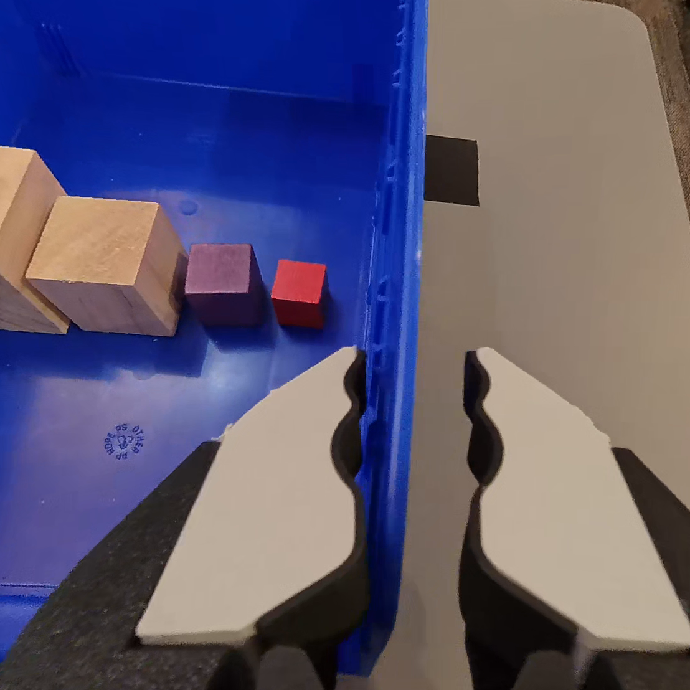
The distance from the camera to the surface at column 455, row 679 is 163 mm.
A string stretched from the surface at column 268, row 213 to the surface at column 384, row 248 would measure 107 mm.
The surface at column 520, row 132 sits 292 mm from the camera.
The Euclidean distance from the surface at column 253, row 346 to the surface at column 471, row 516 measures 167 mm.
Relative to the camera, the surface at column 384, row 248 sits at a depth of 173 mm.
